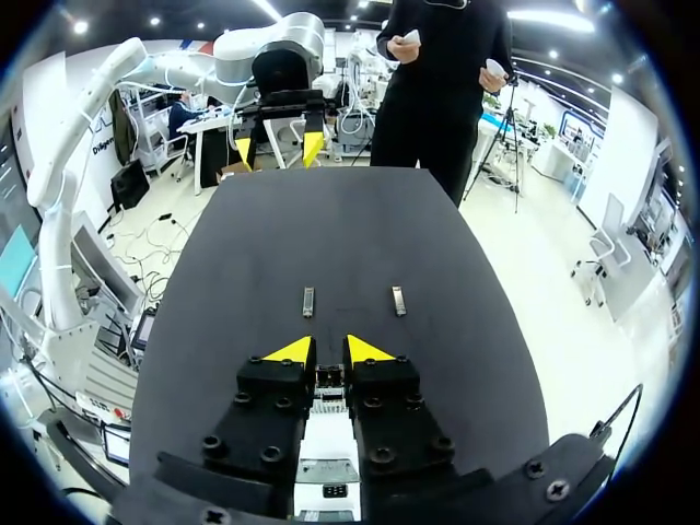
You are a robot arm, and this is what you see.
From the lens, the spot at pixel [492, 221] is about 70.7 inches away.
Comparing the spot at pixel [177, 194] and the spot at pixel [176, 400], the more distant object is the spot at pixel [177, 194].
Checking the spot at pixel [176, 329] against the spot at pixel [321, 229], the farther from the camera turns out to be the spot at pixel [321, 229].
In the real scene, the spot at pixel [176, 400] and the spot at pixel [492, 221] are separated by 93.2 inches, point to point.
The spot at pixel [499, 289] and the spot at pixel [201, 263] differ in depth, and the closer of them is the spot at pixel [499, 289].
